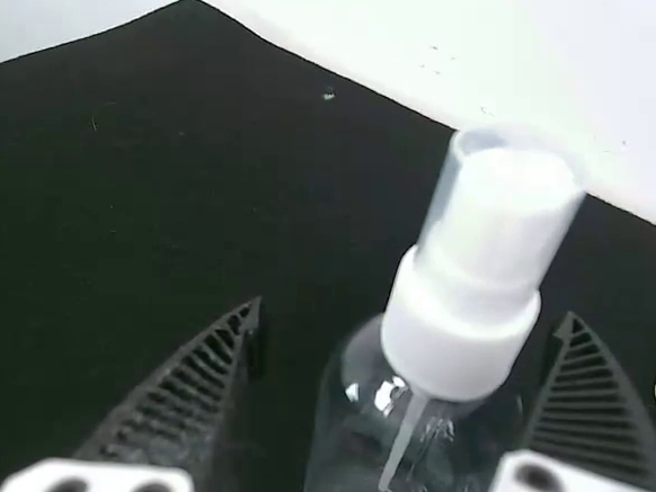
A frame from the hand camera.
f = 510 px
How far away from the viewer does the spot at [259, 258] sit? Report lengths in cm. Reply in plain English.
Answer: The spot at [259, 258] is at a depth of 24.0cm.
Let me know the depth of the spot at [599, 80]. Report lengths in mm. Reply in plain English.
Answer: From the viewpoint of this photo, the spot at [599, 80] is 287mm away.
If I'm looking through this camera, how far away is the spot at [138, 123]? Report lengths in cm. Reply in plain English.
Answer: The spot at [138, 123] lies at roughly 30.4cm from the camera.
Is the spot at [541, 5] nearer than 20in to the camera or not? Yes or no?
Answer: Yes.
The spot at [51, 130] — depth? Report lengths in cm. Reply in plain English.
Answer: The camera sees the spot at [51, 130] at a depth of 29.3cm.
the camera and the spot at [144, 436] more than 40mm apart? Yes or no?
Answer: Yes.
